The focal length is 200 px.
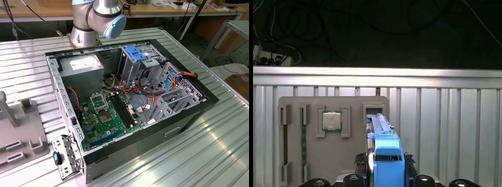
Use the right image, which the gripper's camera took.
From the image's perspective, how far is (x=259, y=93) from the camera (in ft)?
1.228

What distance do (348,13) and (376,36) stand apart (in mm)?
217

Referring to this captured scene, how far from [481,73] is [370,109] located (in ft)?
0.754

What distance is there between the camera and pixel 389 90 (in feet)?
1.287

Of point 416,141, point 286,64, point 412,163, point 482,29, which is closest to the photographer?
point 412,163

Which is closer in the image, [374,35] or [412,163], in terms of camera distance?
[412,163]

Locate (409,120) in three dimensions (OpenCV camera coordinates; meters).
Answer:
(0.062, 0.052, 0.396)

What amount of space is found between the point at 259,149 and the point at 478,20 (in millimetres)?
1335

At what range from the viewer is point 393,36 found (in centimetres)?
121.5

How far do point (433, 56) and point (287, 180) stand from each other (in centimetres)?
108.4

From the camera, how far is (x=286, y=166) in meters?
0.354

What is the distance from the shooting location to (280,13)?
46.19 inches

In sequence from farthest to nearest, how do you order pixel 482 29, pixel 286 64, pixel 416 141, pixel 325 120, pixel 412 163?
pixel 482 29
pixel 286 64
pixel 416 141
pixel 325 120
pixel 412 163

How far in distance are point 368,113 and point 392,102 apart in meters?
0.057

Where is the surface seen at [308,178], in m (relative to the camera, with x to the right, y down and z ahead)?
(-0.128, 0.157, 0.369)

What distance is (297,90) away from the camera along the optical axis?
0.381 metres

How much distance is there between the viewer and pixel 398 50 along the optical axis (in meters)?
1.221

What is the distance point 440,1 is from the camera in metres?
1.222

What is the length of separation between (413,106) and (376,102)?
0.241ft

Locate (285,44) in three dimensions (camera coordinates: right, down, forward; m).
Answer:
(-0.552, -0.295, 1.179)

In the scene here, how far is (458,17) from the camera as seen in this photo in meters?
1.236

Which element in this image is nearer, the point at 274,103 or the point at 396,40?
the point at 274,103

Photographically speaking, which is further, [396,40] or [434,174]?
[396,40]
